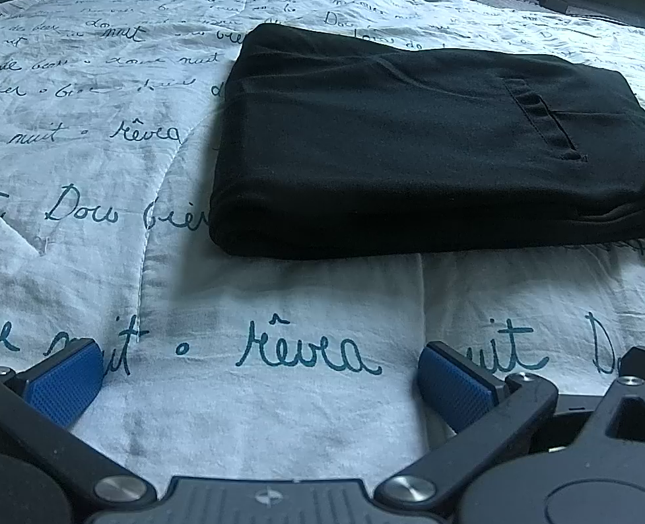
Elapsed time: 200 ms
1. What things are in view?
A folded black garment, a white quilt with cursive writing, and a gripper with blue pads.
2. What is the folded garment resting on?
A white quilt with writing
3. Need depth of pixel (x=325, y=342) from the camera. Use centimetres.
around 15.0 cm
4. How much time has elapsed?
200 ms
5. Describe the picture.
A folded black garment lies on a white quilt printed with cursive words, with the gripper's blue-padded jaws in the foreground.
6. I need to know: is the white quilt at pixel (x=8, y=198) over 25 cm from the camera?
no
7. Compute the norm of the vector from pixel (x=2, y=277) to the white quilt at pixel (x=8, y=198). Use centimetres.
around 5.7 cm
